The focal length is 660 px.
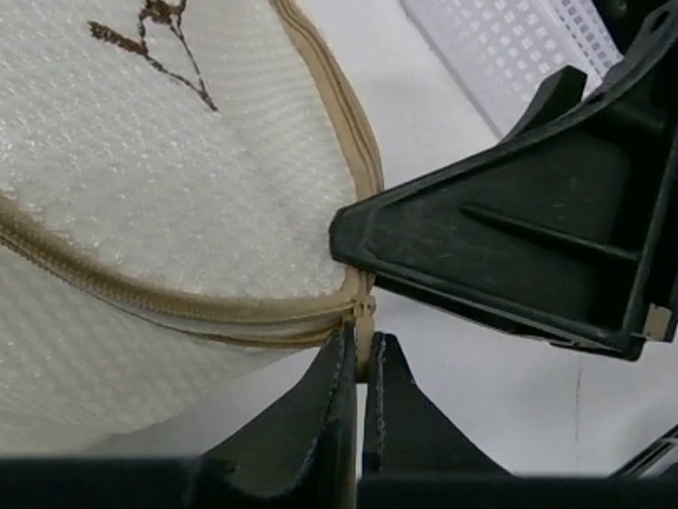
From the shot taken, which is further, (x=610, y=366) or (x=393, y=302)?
(x=610, y=366)

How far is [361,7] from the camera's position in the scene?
47.0cm

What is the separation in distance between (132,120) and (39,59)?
0.020 m

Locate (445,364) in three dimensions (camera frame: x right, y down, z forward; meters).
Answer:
(0.064, 0.066, 0.387)

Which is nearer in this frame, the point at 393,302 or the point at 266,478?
the point at 266,478

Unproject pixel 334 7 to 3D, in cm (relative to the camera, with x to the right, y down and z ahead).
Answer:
(-0.2, -16.9, 45.1)

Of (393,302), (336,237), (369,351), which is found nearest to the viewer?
(369,351)

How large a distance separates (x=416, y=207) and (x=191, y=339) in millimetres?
64

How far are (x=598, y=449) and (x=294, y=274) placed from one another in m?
0.381

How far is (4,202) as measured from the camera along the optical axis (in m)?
0.120

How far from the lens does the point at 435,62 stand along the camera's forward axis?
1.651ft

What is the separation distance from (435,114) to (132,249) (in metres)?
0.378

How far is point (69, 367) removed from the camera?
136 millimetres

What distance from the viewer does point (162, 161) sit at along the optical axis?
0.138m

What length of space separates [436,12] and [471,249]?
14.32 inches

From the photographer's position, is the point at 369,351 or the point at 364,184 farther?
the point at 364,184

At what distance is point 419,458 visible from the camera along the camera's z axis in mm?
77

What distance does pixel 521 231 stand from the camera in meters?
0.167

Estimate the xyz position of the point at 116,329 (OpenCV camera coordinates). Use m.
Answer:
(-0.045, 0.015, 0.136)

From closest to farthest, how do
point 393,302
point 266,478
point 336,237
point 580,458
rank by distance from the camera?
point 266,478, point 336,237, point 393,302, point 580,458

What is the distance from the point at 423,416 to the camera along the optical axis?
92 millimetres

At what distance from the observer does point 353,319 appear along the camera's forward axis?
0.153m

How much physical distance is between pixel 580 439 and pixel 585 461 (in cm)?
1.5
